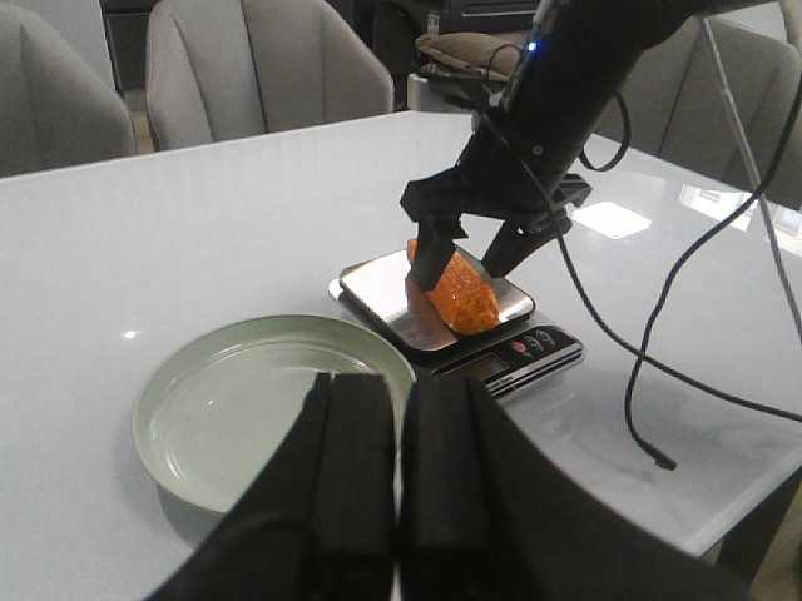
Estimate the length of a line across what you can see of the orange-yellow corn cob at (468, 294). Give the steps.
True size ≈ 4.6 cm
Edge pixels: (443, 320), (484, 279)
Size in pixels = √((484 - 443)² + (320 - 279)²) = 58 px
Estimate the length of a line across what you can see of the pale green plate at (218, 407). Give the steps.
True size ≈ 19.3 cm
Edge pixels: (140, 457), (387, 343)
Size in pixels = √((387 - 140)² + (457 - 343)²) = 272 px
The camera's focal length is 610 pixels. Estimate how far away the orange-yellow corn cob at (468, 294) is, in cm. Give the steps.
Depth = focal length × true size / size in pixels = 610 × 4.6 / 58 = 48.4 cm
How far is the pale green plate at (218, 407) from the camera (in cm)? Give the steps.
Depth = focal length × true size / size in pixels = 610 × 19.3 / 272 = 43.3 cm
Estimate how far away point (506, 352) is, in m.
0.501
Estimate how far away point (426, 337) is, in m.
0.490
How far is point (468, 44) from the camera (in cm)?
189.2
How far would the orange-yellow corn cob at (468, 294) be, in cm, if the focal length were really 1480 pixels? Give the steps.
Depth = focal length × true size / size in pixels = 1480 × 4.6 / 58 = 117.4 cm
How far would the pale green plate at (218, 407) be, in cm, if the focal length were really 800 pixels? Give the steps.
Depth = focal length × true size / size in pixels = 800 × 19.3 / 272 = 56.8 cm
